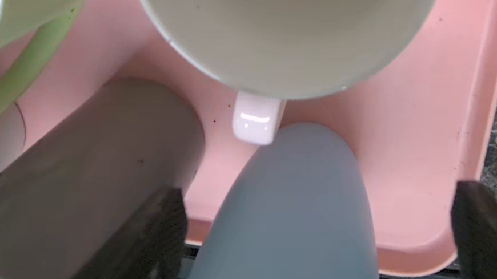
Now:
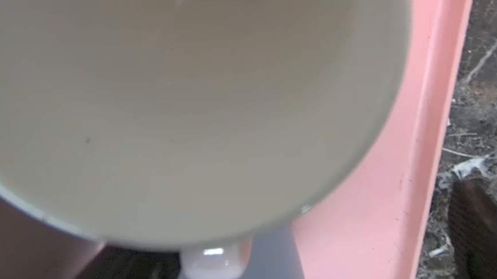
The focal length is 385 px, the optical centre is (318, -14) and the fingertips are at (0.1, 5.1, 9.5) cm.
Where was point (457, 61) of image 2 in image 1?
out of view
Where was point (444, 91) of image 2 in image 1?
out of view
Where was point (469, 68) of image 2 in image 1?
out of view
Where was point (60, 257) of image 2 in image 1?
[183, 149]
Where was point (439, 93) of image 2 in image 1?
[496, 52]
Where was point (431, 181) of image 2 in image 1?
[486, 137]
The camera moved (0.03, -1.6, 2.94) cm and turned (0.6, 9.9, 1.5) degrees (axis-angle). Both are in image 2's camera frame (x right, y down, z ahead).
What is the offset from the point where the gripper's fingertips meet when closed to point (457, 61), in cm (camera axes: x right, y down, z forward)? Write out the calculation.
In image 1: out of view, so can't triangulate
Estimated depth: about 17.0 cm
Right of the camera: about 6.1 cm
Down from the camera: about 3.1 cm
From the fingertips = (right, down, depth) - fingertips = (6.1, 3.1, 17.0) - (0.1, 5.1, 9.5) = (6.0, -2.0, 7.5) cm
If I closed now, would that point be between the fingertips? no
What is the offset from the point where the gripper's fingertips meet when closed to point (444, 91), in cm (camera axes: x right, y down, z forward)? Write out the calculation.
In image 1: out of view, so can't triangulate
Estimated depth: about 17.5 cm
Right of the camera: about 5.7 cm
Down from the camera: about 4.5 cm
From the fingertips = (right, down, depth) - fingertips = (5.7, 4.5, 17.5) - (0.1, 5.1, 9.5) = (5.6, -0.6, 8.0) cm
If I closed now, would that point be between the fingertips? no
